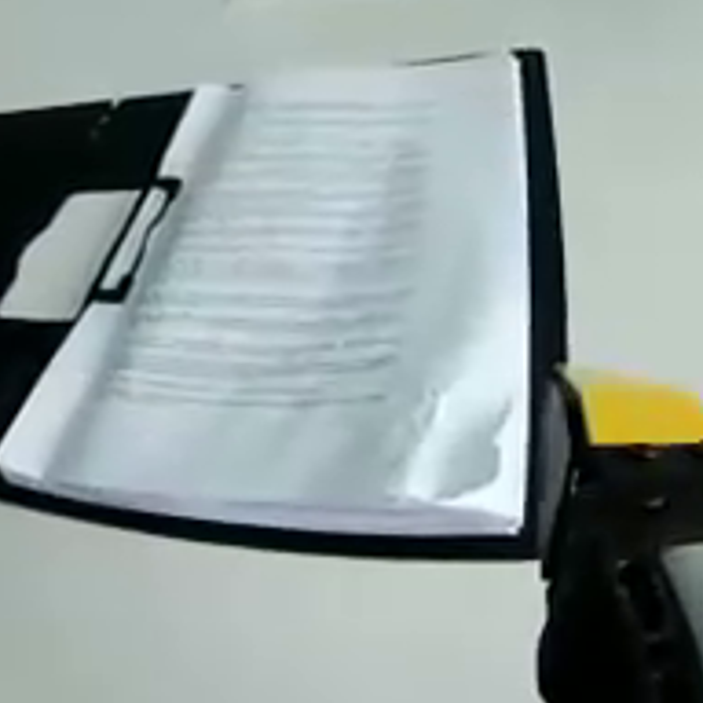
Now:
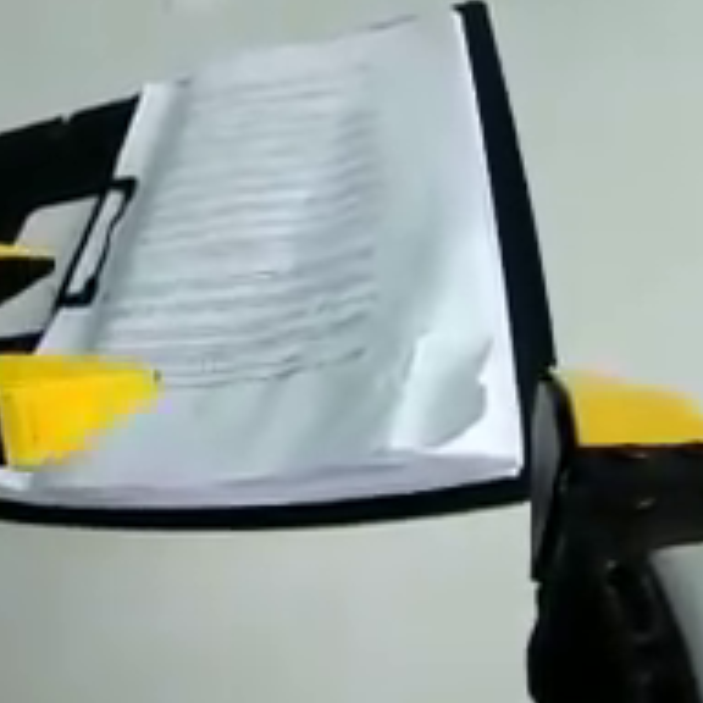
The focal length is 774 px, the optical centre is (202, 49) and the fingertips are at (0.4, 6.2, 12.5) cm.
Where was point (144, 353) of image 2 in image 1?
[171, 361]
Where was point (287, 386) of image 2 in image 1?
[308, 417]
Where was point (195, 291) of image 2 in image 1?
[227, 306]
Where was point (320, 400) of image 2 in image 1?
[339, 436]
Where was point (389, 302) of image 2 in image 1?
[417, 348]
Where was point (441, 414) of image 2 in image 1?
[456, 468]
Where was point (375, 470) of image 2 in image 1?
[387, 512]
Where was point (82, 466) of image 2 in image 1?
[99, 465]
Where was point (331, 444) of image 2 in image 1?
[346, 481]
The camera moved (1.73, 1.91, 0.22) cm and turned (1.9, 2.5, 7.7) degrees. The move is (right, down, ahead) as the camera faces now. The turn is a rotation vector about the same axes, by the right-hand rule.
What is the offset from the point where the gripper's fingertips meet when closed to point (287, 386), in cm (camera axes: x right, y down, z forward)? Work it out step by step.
In image 1: (308, 417)
Lens distortion: too large to triangulate
Estimated depth ~ 26.5 cm
Right of the camera ~ 3.1 cm
Down from the camera ~ 12.4 cm
From the fingertips = (right, down, depth) - fingertips = (3.1, 12.4, 26.5) - (0.4, 6.2, 12.5) = (2.7, 6.2, 14.0) cm
Between the fingers? no
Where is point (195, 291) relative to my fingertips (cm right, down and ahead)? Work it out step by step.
In image 1: (227, 306)
Lens distortion: too large to triangulate
Estimated depth ~ 33.5 cm
Right of the camera ~ -0.3 cm
Down from the camera ~ 10.8 cm
From the fingertips = (right, down, depth) - fingertips = (-0.3, 10.8, 33.5) - (0.4, 6.2, 12.5) = (-0.7, 4.6, 21.0) cm
Between the fingers? no
